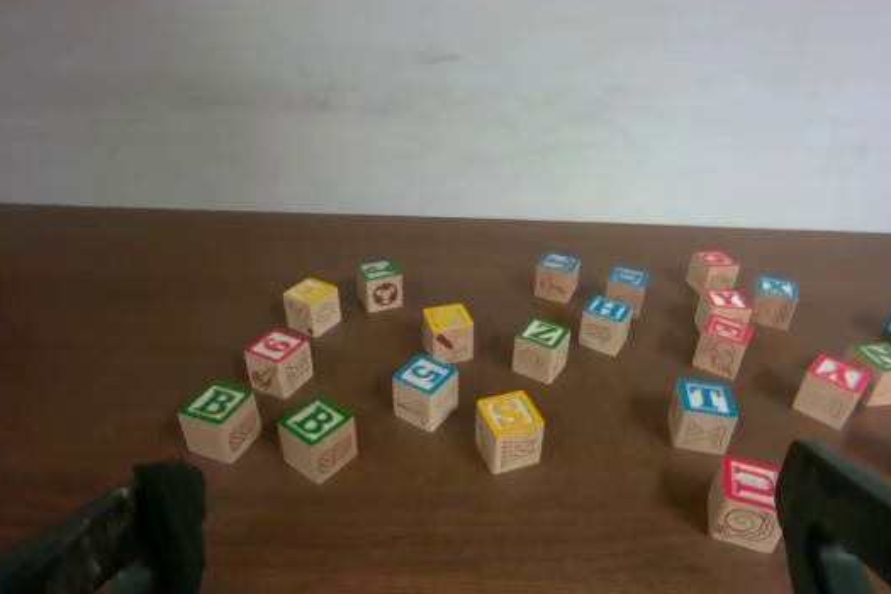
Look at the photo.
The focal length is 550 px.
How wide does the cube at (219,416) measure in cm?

approximately 4.5 centimeters

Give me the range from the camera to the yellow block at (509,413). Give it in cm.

approximately 30.8 centimeters

